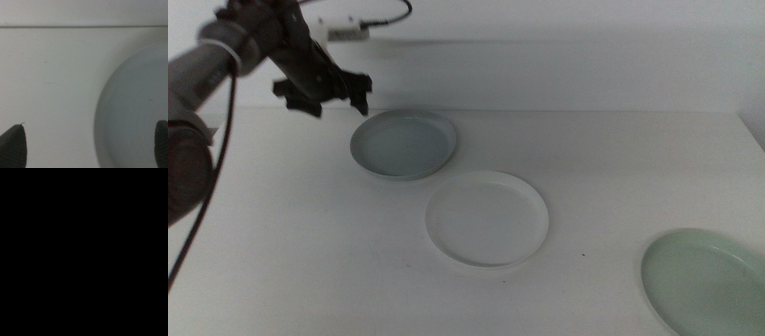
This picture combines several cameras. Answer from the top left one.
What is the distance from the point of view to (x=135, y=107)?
0.229 m

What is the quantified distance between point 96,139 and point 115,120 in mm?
28

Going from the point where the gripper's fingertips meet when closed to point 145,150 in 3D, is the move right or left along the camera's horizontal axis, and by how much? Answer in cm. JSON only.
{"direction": "right", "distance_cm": 6.0}

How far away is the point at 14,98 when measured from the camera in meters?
0.225

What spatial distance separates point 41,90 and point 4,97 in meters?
0.040

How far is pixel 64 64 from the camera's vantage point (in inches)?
9.23

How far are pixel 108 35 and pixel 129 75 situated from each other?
0.052 meters

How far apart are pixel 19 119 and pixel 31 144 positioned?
2.9cm

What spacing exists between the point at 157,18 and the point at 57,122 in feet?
0.534

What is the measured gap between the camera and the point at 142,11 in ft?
0.765

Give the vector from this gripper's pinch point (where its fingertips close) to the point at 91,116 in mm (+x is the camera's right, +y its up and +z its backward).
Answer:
(4, -6, -108)

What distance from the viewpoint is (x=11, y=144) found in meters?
0.096

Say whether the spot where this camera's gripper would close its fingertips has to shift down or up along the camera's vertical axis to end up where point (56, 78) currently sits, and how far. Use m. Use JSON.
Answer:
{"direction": "up", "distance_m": 0.035}

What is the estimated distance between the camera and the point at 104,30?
243 mm

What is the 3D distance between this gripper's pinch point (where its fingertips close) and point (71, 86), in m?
0.117

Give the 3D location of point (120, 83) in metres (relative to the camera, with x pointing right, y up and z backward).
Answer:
(0.040, 0.001, -0.233)

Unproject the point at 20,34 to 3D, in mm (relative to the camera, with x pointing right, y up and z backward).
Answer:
(-71, 55, -238)

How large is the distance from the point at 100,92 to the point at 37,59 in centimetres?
7.8

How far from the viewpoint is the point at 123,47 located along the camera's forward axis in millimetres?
240

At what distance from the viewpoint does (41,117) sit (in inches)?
8.81

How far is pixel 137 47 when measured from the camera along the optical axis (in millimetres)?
241

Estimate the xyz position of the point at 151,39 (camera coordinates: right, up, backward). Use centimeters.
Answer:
(7.8, 5.1, -24.3)
